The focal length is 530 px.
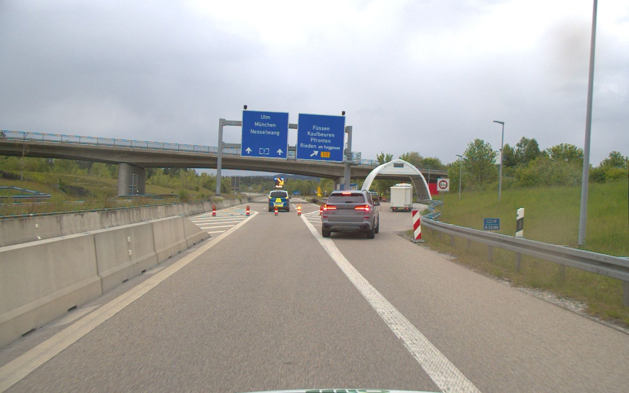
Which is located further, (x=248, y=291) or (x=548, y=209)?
(x=548, y=209)

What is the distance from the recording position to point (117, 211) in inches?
832

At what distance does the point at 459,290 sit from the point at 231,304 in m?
3.79

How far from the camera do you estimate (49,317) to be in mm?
6096

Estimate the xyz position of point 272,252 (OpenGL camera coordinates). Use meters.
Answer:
(-1.32, -1.55, -14.65)

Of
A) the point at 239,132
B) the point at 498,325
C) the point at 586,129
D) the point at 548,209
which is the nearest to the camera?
the point at 498,325

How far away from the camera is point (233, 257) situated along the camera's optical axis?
43.2 feet

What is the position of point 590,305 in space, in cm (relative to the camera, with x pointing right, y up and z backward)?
(399, -158, -780)

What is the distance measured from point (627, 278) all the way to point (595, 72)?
34.5ft

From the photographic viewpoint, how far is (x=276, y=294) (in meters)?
8.26

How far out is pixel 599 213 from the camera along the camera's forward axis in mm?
22215

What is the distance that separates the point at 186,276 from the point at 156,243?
6.59 ft

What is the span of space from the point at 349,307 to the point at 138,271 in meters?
4.58

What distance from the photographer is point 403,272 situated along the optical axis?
10.9 metres

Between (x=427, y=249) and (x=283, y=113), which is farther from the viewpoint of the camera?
(x=283, y=113)

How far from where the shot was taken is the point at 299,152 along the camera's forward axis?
6004 centimetres

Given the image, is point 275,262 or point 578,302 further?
point 275,262

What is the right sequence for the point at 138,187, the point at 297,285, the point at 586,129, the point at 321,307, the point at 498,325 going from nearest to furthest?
1. the point at 498,325
2. the point at 321,307
3. the point at 297,285
4. the point at 586,129
5. the point at 138,187

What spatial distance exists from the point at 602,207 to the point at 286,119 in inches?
1637

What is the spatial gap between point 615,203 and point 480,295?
57.8 feet

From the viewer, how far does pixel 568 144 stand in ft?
248

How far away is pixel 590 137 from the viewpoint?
15.8 metres

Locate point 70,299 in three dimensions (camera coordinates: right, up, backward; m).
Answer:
(-3.17, -1.29, -6.72)
